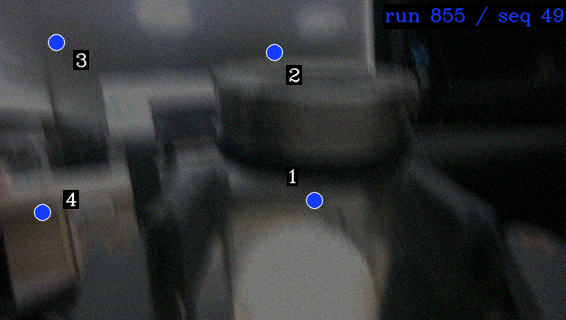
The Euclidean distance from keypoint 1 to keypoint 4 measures 153 cm.
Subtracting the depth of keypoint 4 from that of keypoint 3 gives 209 cm.
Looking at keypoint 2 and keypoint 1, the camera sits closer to keypoint 1.
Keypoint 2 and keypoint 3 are 272 cm apart.
